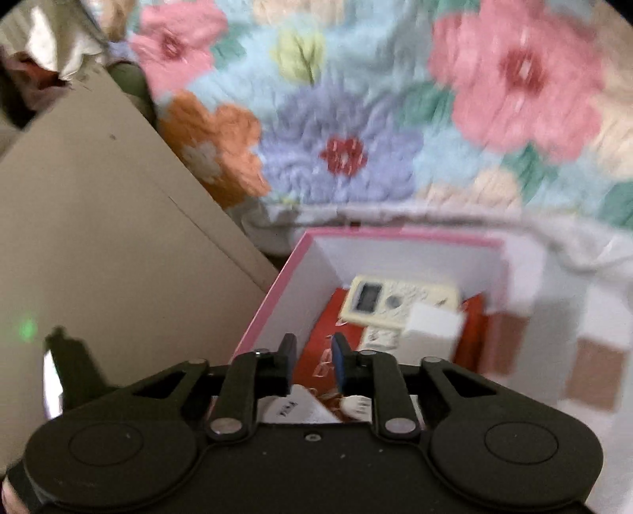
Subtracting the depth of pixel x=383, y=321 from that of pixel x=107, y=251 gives -7.3 centimeters.
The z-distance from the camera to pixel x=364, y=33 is 17.6 centimeters.
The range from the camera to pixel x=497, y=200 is 22.3 centimeters.
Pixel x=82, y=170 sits 17.9 centimeters from the camera.
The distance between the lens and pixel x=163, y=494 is 3.5 centimeters.
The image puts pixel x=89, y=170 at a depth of 18.4 centimeters.
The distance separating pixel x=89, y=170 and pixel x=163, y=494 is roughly 25.4 centimeters.
